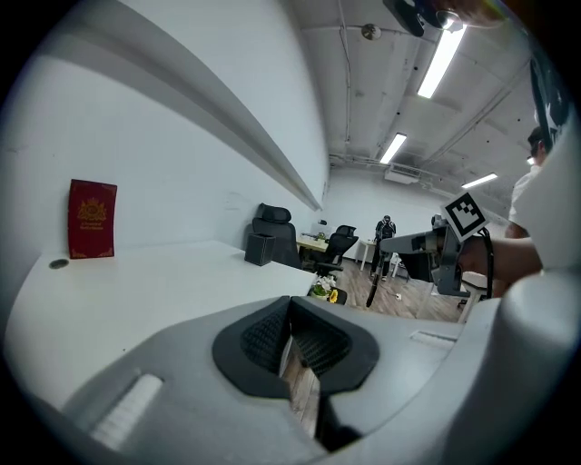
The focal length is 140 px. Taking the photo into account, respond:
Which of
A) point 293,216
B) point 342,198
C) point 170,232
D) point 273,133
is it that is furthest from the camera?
point 342,198

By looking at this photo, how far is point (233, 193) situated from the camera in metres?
0.845

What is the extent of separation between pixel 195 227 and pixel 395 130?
12.562 ft

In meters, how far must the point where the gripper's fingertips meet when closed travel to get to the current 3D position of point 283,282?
0.342

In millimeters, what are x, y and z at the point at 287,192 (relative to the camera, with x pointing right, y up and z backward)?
(-41, 490, -1701)

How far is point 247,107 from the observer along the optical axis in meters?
0.537

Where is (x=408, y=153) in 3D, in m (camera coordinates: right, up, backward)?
(3.225, 2.092, -2.746)

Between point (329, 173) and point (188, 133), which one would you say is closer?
point (188, 133)

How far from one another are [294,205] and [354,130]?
97.71 inches

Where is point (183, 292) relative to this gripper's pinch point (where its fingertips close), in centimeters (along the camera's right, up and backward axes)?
(-25.4, -9.1, -14.3)

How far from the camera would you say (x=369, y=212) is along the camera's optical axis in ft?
13.594

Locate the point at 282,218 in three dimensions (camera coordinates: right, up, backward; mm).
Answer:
(-74, 116, -1296)

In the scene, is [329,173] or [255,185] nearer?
[255,185]

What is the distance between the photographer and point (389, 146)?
2206 millimetres

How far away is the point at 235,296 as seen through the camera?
30.0 centimetres

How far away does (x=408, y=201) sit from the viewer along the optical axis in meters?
3.775

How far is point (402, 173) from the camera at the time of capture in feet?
10.577

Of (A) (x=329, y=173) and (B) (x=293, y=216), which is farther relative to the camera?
(A) (x=329, y=173)

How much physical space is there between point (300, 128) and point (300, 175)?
533 millimetres

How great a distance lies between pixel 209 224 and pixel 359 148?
13.721ft

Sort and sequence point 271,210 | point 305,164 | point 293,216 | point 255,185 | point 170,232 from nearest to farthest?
point 170,232, point 255,185, point 271,210, point 305,164, point 293,216

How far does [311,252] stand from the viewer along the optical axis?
226.6 cm

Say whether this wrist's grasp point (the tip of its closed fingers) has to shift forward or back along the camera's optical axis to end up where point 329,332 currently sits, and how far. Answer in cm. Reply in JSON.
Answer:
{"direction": "back", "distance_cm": 4.4}

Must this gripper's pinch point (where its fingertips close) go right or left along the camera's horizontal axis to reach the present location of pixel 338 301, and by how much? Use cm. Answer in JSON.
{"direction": "right", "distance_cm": 34.0}

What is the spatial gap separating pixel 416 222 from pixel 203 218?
5630mm

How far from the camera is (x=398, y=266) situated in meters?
3.308

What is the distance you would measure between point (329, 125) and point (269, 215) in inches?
110.84
